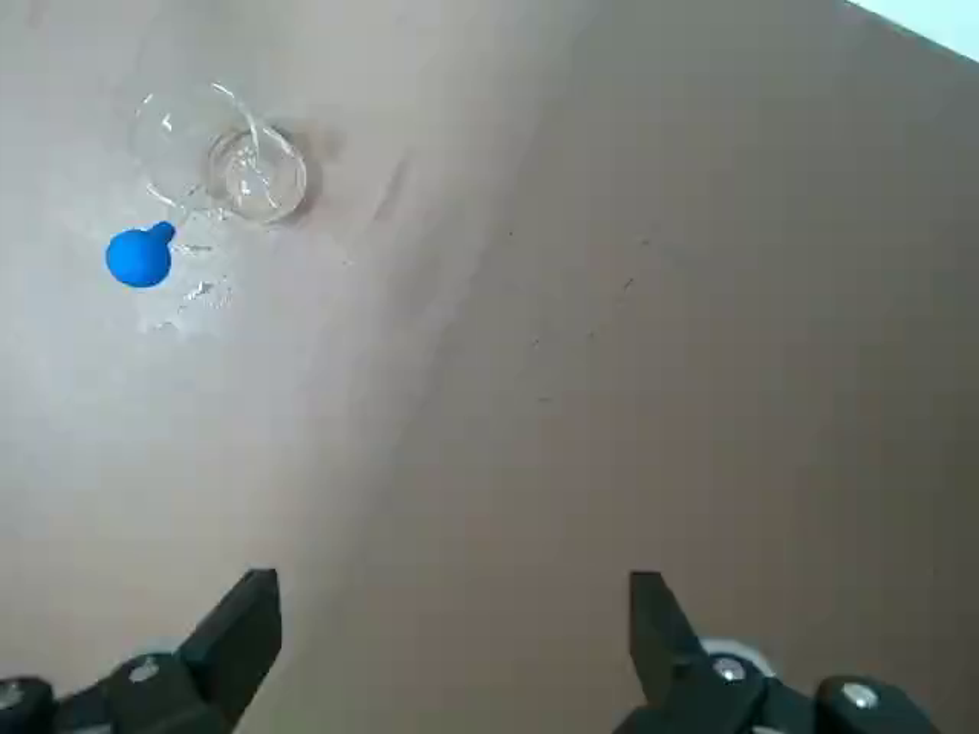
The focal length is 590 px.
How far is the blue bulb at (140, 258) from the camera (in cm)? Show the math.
True size ~ 3.4 cm
Edge pixels: (140, 230), (140, 286)
Size in pixels = 286 - 230 = 56 px
Depth = focal length * true size / size in pixels = 590 * 3.4 / 56 = 35.8 cm
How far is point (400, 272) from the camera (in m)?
0.546
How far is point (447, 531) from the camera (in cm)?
57.7
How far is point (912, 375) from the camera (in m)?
0.559
